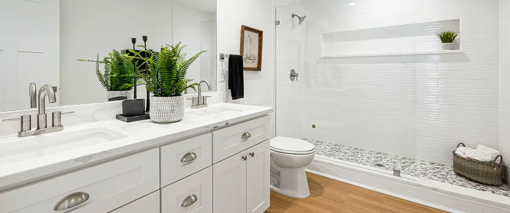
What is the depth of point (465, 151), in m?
2.368
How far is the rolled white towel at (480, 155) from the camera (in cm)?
219.3
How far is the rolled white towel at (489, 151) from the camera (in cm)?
223.0
